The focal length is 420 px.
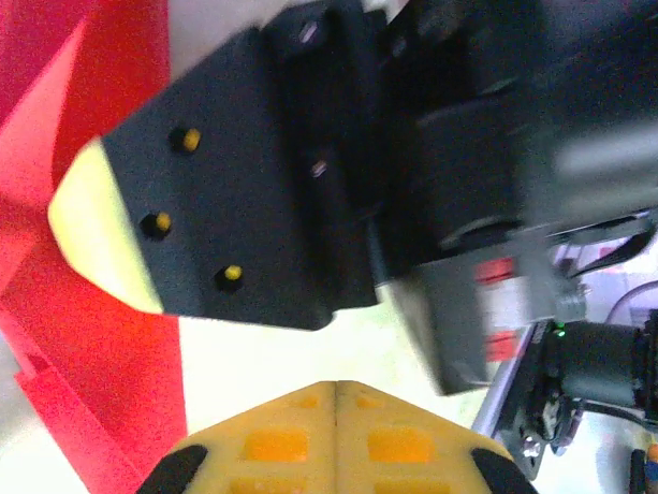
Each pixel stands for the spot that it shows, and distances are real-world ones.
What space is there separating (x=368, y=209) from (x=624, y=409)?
0.330 metres

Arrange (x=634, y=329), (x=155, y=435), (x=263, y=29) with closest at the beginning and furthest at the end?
(x=263, y=29) < (x=155, y=435) < (x=634, y=329)

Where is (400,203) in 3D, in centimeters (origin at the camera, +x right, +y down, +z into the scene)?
(1.3, -0.8, 7.4)

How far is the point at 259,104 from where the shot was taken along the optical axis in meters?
0.076

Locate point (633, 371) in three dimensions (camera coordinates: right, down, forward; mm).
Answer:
(214, 87, 292)

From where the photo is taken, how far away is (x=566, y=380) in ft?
1.057

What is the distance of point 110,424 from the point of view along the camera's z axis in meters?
0.114

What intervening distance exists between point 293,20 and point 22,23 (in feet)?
0.242

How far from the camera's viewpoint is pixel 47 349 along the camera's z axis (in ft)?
0.342

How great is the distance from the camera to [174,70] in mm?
131

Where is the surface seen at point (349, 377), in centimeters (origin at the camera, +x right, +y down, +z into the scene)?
(0.9, 5.7, 18.5)

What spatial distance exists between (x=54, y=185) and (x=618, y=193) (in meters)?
0.124

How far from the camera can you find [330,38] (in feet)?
0.264

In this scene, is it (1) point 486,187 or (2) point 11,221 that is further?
(2) point 11,221

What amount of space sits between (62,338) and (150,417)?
34 mm

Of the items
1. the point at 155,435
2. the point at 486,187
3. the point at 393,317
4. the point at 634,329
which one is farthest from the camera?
the point at 634,329

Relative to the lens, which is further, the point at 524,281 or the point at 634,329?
the point at 634,329

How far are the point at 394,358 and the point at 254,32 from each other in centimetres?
16.9

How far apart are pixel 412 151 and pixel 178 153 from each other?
0.044 m

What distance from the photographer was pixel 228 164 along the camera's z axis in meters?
0.079

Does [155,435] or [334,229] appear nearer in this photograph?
[334,229]

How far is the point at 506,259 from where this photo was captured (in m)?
0.062

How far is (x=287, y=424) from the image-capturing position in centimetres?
7.1
